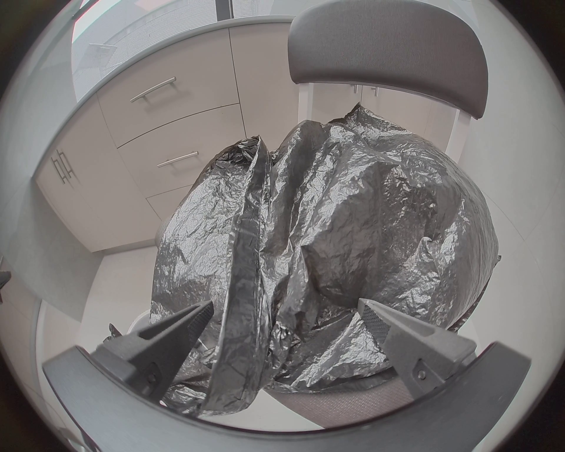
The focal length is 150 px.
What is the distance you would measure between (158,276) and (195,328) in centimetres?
8.5

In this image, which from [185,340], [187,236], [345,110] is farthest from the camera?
[345,110]

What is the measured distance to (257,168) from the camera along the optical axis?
186mm

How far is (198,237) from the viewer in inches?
5.77

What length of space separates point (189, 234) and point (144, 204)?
0.583 metres

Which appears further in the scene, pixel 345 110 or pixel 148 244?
pixel 148 244

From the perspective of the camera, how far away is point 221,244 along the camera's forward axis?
0.139 metres

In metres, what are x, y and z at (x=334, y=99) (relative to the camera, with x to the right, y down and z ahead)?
(0.158, -0.381, 0.362)

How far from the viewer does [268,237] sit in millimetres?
112

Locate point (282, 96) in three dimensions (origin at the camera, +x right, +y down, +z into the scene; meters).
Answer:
(0.003, -0.365, 0.351)

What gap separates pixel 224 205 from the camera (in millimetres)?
181

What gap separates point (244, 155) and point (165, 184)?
0.431m

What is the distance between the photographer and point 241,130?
40.0 centimetres

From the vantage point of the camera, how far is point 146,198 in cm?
47.4

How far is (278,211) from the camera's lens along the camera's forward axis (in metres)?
0.119

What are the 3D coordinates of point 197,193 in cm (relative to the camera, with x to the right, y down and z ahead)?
(-11.6, -4.5, 19.2)

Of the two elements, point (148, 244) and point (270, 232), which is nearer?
point (270, 232)

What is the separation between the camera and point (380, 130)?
23.0 centimetres

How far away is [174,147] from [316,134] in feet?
1.459

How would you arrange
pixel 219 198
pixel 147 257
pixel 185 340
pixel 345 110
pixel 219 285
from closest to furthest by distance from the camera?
pixel 185 340
pixel 219 285
pixel 219 198
pixel 345 110
pixel 147 257

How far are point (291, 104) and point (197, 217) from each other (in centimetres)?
41.9

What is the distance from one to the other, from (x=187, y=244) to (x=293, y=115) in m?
0.453

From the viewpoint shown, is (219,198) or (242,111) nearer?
(219,198)
